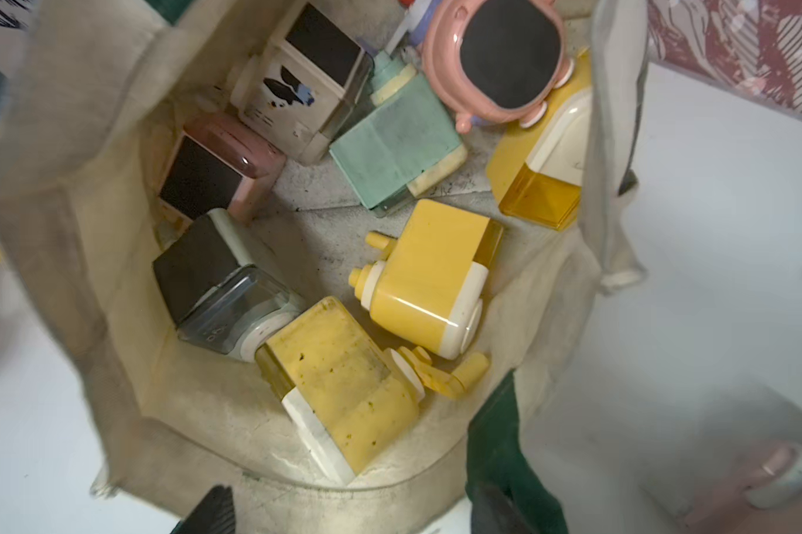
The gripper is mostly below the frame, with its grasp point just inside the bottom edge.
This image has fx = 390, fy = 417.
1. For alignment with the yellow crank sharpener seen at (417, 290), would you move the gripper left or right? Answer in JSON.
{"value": "right"}
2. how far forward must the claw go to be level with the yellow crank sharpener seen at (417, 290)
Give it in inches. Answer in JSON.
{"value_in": 6.0}
